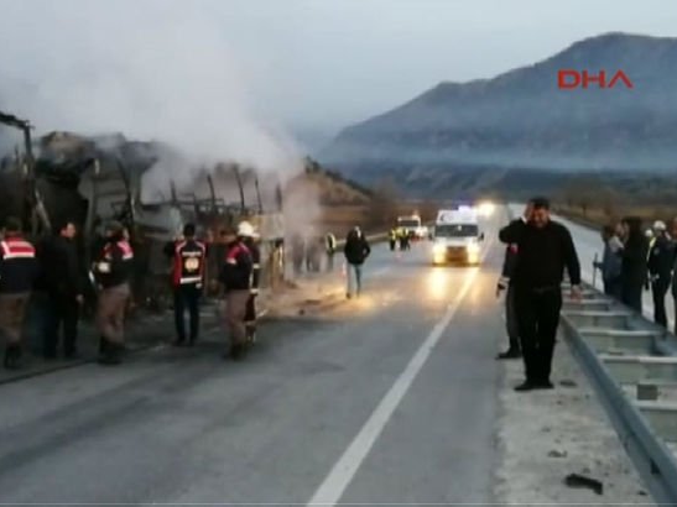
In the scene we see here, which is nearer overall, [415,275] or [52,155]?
[52,155]

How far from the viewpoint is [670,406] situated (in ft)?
20.2

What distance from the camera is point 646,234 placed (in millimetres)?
17648

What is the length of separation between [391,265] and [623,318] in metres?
31.4

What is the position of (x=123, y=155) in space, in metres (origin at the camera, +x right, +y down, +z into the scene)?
(-3.61, -1.65, 18.47)

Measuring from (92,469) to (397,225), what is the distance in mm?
60194

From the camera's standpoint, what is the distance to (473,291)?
2818 cm

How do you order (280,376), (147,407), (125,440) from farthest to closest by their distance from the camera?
(280,376)
(147,407)
(125,440)

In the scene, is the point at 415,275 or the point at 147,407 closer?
the point at 147,407

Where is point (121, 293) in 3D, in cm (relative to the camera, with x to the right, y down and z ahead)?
(-259, 48, 1321)

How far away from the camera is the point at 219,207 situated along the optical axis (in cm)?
2180

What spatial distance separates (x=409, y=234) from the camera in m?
65.4

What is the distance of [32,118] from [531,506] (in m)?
17.1

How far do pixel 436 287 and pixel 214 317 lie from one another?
11268 mm

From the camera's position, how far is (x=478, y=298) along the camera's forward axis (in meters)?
25.3

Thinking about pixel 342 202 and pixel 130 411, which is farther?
pixel 342 202

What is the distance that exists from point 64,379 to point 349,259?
13615 millimetres

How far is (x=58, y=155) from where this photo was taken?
58.3ft

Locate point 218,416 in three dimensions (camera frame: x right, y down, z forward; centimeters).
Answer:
(-103, 140, 947)

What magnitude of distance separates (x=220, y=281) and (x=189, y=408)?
436cm

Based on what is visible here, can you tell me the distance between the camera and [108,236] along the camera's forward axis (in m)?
13.6

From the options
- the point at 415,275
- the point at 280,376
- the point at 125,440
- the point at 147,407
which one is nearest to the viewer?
the point at 125,440

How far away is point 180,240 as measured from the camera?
15.5m
